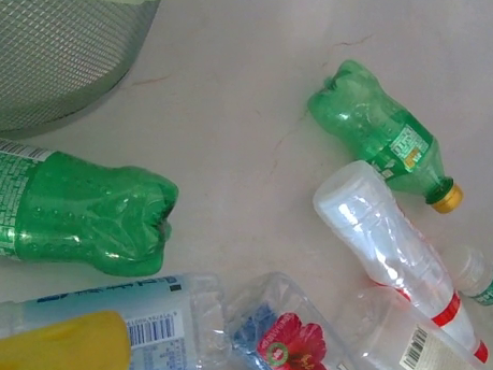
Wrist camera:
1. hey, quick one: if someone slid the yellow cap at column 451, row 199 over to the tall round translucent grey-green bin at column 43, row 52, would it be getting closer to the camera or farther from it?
closer
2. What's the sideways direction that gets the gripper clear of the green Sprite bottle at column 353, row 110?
left
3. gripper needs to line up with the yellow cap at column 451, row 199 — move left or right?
right
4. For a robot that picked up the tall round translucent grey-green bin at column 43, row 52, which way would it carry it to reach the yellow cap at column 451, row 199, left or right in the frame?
right
